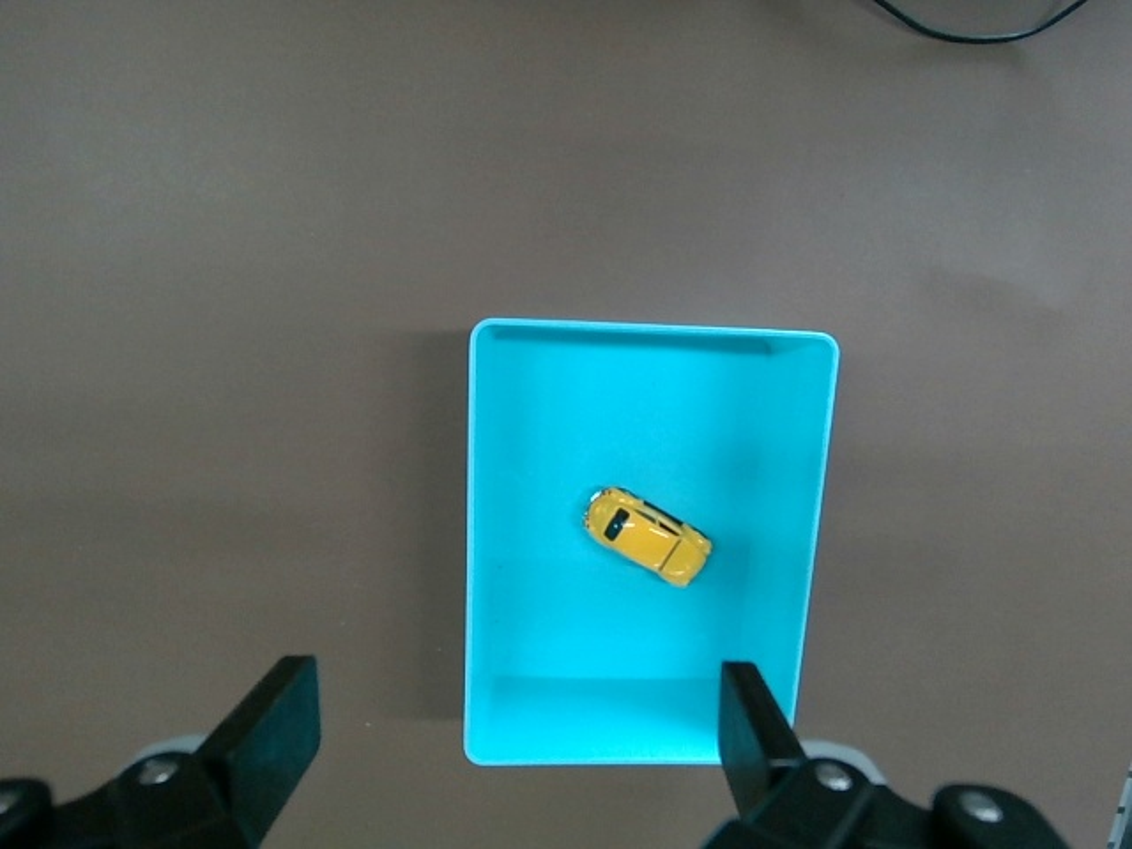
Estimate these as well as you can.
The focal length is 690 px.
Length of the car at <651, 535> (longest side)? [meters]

~0.105 m

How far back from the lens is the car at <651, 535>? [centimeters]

~53.8 cm

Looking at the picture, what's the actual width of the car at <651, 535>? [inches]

~1.8 in

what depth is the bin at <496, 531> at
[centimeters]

~56.4 cm

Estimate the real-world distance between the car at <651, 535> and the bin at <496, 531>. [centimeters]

~12.8 cm

